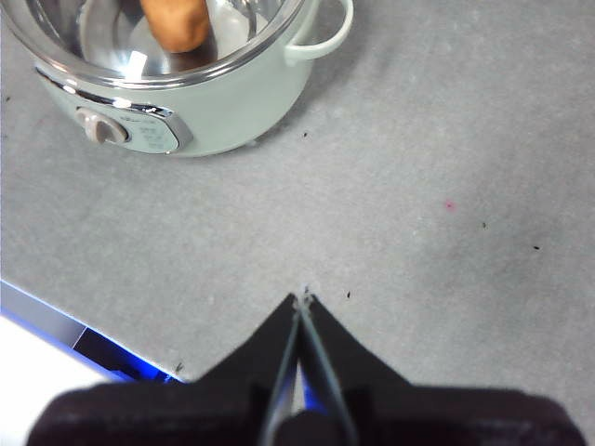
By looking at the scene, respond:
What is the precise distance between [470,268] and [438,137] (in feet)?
0.45

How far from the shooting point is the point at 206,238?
0.40 metres

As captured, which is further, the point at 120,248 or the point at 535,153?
the point at 535,153

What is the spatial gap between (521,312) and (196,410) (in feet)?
1.32

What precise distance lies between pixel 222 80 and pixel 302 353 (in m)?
0.23

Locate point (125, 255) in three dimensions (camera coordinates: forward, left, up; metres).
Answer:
(0.391, 0.167, -0.031)

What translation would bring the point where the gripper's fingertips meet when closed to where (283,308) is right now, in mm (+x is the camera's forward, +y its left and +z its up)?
(-18, 6, 2)

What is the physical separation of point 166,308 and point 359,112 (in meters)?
0.27

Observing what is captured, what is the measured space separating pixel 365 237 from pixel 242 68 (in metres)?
0.19

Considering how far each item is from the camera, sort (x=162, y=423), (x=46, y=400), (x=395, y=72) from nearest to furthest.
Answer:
(x=162, y=423), (x=46, y=400), (x=395, y=72)

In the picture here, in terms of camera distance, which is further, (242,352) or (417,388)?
(242,352)

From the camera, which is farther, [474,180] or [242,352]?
[474,180]

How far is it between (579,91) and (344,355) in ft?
1.60

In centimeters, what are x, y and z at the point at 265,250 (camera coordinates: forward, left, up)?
(39.7, 3.8, -2.7)

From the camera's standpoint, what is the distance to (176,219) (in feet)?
1.32

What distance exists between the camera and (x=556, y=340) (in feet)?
1.26

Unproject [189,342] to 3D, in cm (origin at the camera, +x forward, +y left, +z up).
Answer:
(37.5, 10.3, -10.8)

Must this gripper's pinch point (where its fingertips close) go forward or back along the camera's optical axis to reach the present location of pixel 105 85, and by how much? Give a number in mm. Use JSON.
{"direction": "forward", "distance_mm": 154}

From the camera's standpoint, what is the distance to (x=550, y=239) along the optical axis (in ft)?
1.34

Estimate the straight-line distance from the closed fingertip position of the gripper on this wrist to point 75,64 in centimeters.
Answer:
26.4

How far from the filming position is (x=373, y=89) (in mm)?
442

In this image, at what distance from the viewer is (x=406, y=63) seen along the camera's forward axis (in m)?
0.45

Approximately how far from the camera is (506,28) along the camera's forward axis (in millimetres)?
464

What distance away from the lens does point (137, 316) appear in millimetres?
378

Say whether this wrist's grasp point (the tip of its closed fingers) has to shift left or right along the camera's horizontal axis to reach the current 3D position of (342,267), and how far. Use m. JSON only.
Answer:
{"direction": "right", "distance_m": 0.036}

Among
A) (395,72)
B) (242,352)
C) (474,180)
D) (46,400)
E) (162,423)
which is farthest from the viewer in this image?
(395,72)

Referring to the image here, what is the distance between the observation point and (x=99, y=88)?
291 mm
